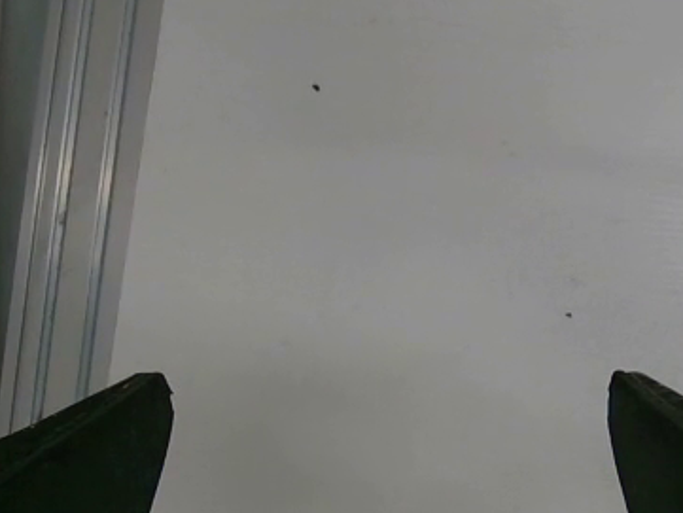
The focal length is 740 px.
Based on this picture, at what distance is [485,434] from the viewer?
361mm

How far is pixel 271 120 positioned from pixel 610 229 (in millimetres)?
188

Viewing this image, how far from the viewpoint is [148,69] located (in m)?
0.45

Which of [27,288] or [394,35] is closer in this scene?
[394,35]

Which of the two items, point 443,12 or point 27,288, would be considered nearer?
point 443,12

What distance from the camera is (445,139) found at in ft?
1.25

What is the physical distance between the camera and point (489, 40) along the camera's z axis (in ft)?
1.24

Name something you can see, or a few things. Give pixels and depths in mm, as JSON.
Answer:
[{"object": "ribbed metal rail", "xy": [69, 127], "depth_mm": 476}]

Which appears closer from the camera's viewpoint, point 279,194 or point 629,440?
point 629,440

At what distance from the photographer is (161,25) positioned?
0.44 m

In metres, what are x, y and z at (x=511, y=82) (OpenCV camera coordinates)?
(0.086, -0.087, 0.371)

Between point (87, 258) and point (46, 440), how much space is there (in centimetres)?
37.0

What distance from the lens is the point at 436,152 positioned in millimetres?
381

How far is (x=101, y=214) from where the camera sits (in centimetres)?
46.1

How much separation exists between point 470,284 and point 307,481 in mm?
135

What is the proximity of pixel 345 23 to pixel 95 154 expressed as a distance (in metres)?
0.17

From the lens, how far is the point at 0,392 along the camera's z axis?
50.5cm

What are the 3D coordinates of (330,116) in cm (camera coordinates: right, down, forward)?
(-0.5, -7.4, 40.1)
